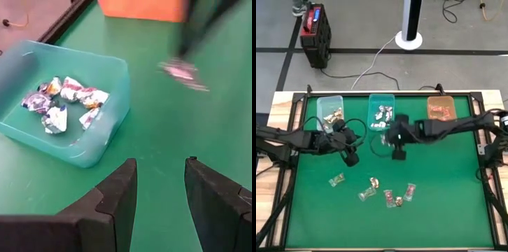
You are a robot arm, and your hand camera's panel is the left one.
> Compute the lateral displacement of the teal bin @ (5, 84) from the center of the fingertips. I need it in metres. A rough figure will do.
Left: 0.20 metres
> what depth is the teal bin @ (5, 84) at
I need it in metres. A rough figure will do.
~0.32 metres
